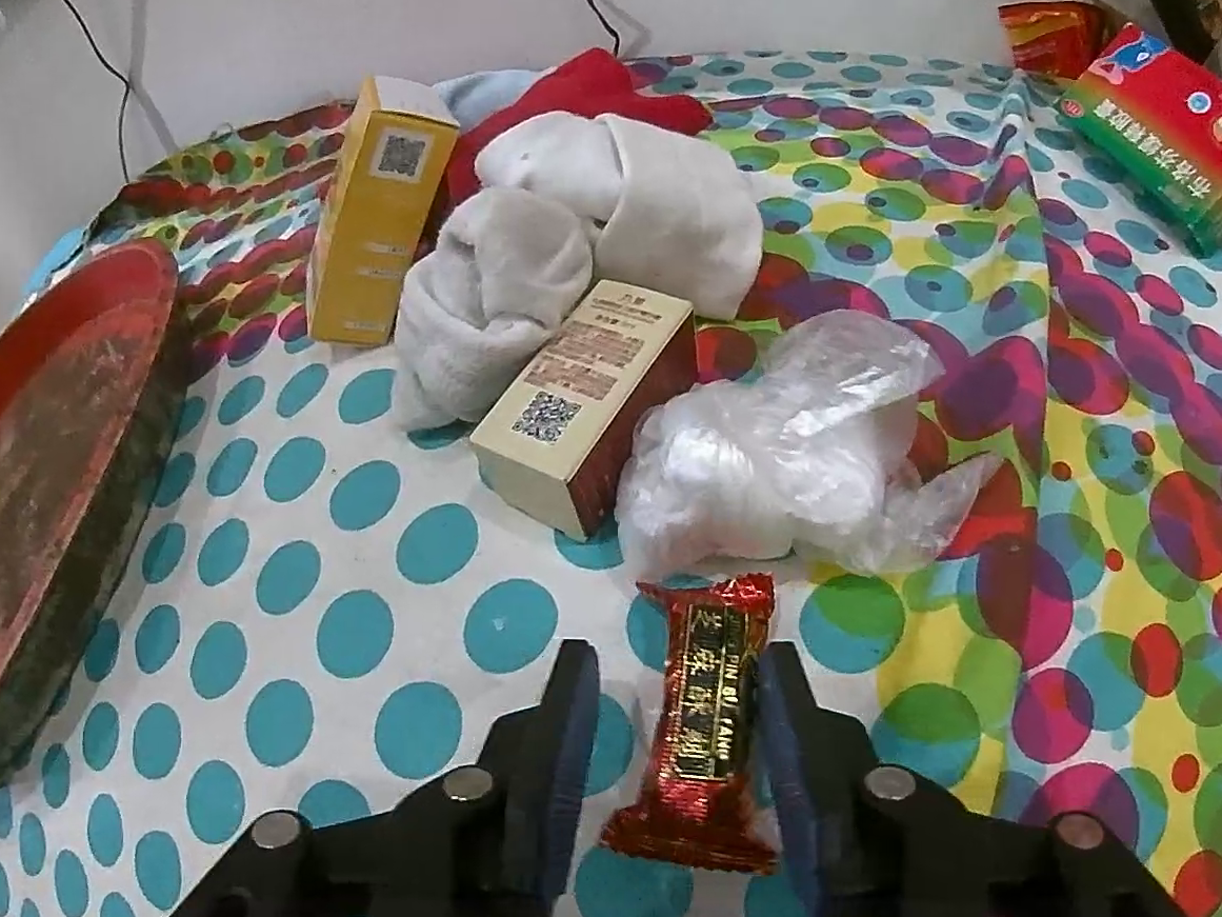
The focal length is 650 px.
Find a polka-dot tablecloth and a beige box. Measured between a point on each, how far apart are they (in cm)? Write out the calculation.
Polka-dot tablecloth: pixel (278, 581), depth ≈ 16.8 cm
Beige box: pixel (583, 402), depth ≈ 15.1 cm
Gap across the image ≈ 10.9 cm
Depth gap = 16.8 - 15.1 = 1.7 cm
Total distance = sqrt(gap across the image^2 + depth gap^2) = sqrt(10.9^2 + 1.7^2) = 11.0 cm
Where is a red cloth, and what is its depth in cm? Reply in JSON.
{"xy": [594, 81], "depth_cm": 20.4}
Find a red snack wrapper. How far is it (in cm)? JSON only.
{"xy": [704, 729], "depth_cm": 11.9}
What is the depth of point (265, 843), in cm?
6.0
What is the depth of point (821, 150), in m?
0.254
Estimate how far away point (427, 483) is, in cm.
18.0
